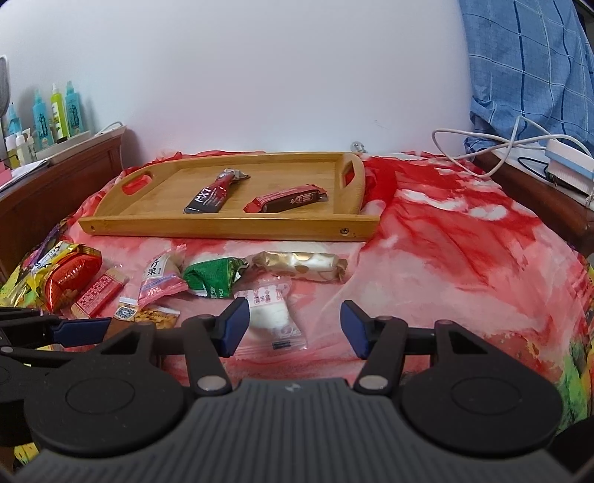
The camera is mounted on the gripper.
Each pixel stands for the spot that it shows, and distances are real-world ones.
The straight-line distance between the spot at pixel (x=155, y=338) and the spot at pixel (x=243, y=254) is 0.172 m.
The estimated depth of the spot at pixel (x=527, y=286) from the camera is 0.182 m.
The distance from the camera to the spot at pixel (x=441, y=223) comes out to 0.272 m.
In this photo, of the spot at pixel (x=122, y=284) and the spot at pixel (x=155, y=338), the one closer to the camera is the spot at pixel (x=155, y=338).
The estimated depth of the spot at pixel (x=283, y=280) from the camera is 0.202 m.
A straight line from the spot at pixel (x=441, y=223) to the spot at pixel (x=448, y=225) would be 0.008 m long.
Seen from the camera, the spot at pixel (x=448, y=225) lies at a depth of 0.268 m.
